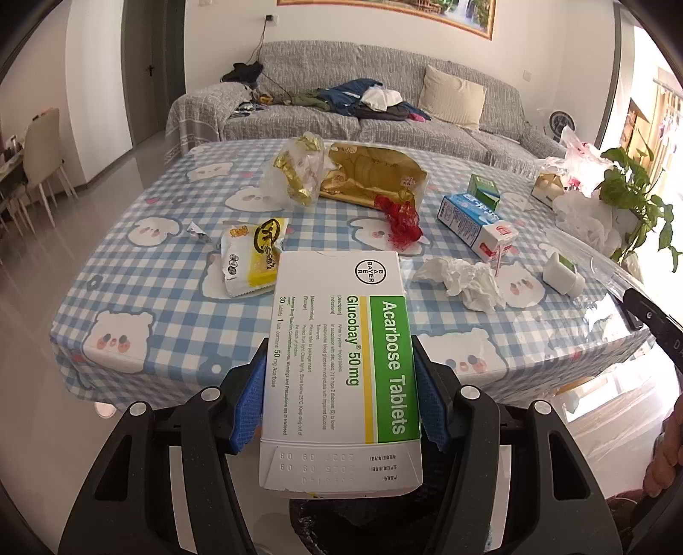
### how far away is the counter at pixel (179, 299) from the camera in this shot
9.3 in.

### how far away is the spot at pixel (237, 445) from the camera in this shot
2.4 in.

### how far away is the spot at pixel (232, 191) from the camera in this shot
15.3 in.

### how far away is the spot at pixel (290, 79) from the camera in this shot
49.3 in.

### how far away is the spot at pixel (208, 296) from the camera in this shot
9.6 in.

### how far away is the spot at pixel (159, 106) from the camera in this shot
90.2 in.

